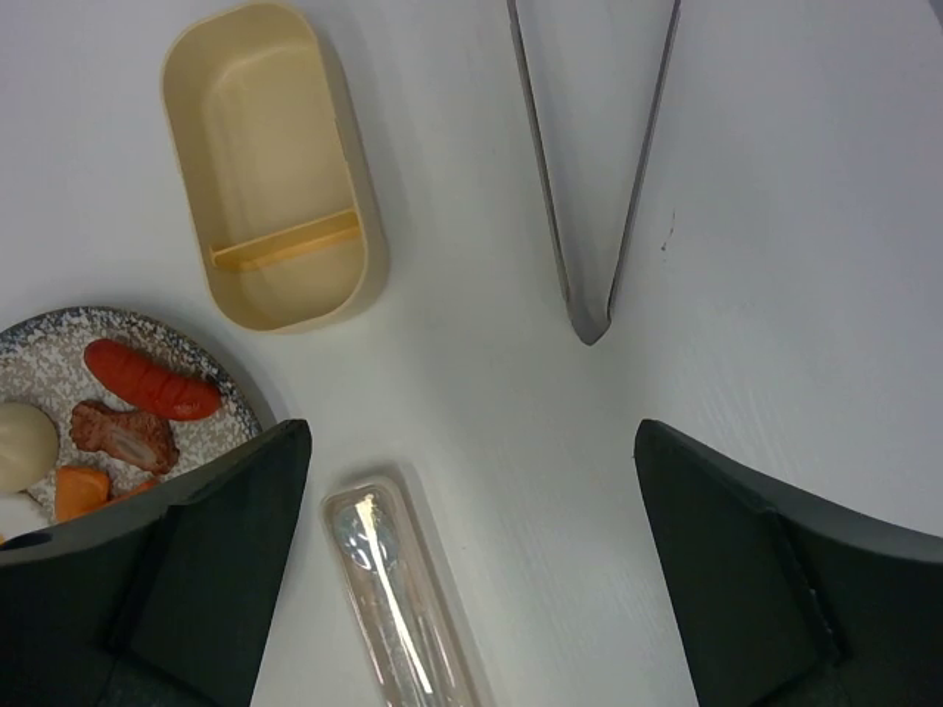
> Where is the speckled plate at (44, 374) left-right relative to the gripper fingers, and how far?
1) right: 294 mm
2) left: 294 mm
2)
> How far is the speckled plate beyond where the jaws currently end, along the gripper axis?
1) 164 mm
2) 353 mm
3) 757 mm
1)
> teleop check: sideways distance from claw to the red sausage?
1) right: 209 mm
2) left: 209 mm
2)
> The red sausage — depth?
1) 1307 mm
2) 679 mm
3) 352 mm
3)
